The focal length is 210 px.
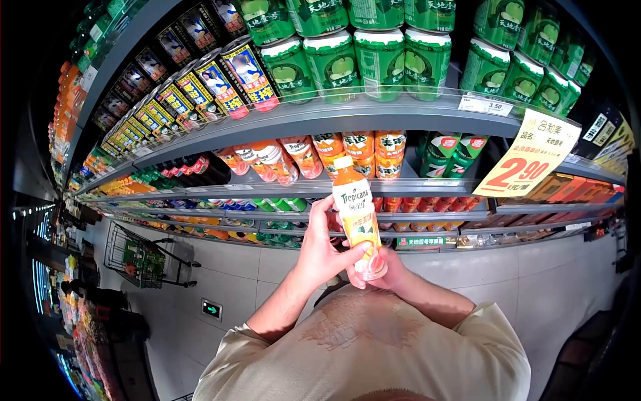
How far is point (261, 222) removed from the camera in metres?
1.223

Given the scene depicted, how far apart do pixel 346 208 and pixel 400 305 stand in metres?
0.227

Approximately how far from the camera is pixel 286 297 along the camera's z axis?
335 mm

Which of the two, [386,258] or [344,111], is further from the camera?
[386,258]

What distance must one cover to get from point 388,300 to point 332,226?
19.2cm

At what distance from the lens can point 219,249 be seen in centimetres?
181.5

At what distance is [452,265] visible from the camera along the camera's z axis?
1.329 metres

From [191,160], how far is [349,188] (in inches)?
18.17

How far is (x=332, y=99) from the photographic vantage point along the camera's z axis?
0.908 feet

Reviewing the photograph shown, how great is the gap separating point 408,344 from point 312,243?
22.3 cm

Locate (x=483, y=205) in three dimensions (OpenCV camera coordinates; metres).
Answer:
(0.643, 0.015, 0.678)

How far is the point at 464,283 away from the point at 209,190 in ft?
5.902

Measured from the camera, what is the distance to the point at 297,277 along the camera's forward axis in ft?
1.089

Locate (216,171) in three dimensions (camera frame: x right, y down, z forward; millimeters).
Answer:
(-363, -97, 591)

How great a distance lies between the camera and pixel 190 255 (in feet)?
5.990

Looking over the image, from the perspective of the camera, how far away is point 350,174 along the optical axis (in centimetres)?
32.3

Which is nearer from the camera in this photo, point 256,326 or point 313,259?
point 313,259

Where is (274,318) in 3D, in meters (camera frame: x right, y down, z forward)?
(-0.106, 0.229, 0.346)

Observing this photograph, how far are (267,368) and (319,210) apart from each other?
0.255 meters

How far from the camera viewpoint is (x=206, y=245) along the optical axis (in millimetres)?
1858

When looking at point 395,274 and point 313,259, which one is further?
point 395,274
